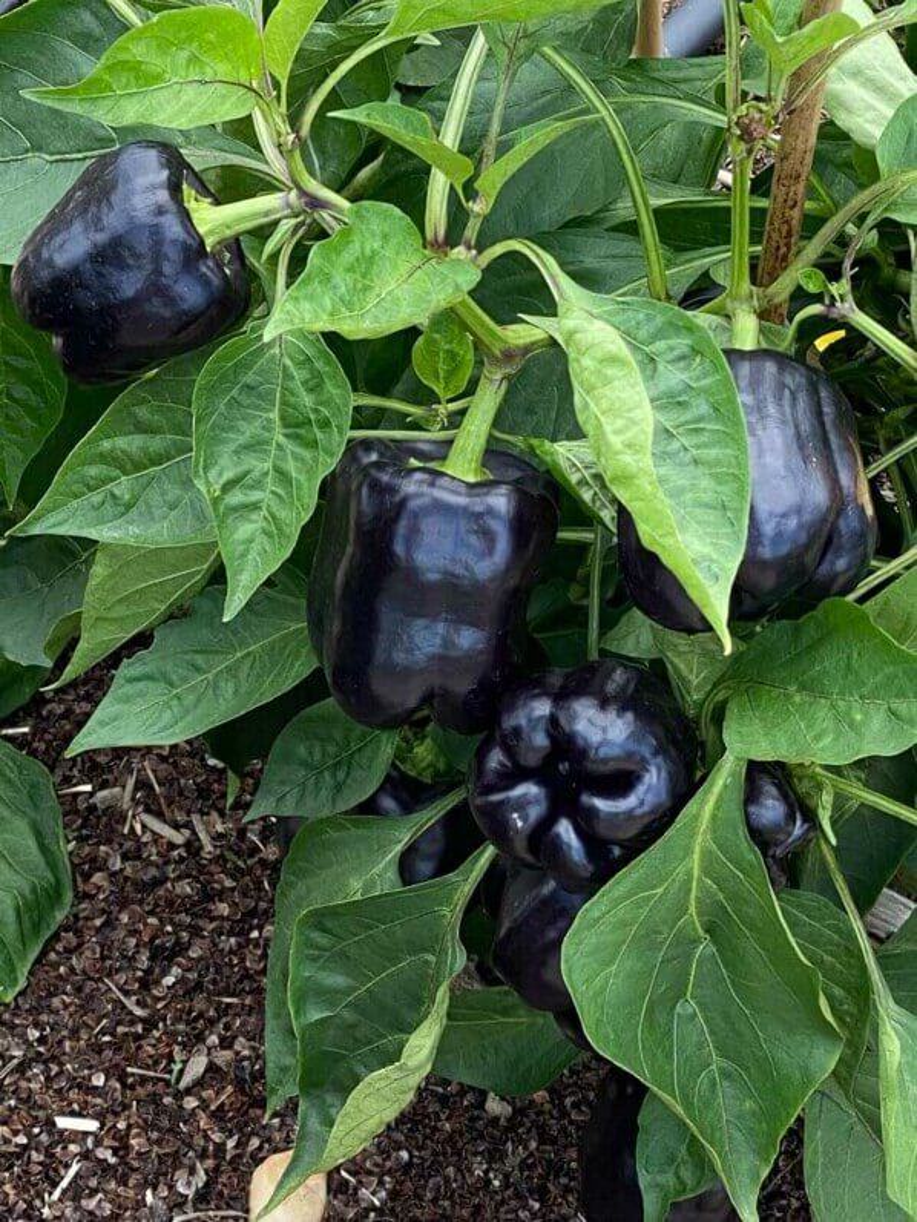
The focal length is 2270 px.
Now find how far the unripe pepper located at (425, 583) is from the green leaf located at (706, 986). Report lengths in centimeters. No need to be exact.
About 16 centimetres.
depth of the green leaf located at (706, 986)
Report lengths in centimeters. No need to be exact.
About 73 centimetres.
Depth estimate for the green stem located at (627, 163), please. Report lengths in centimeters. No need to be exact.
About 73 centimetres.
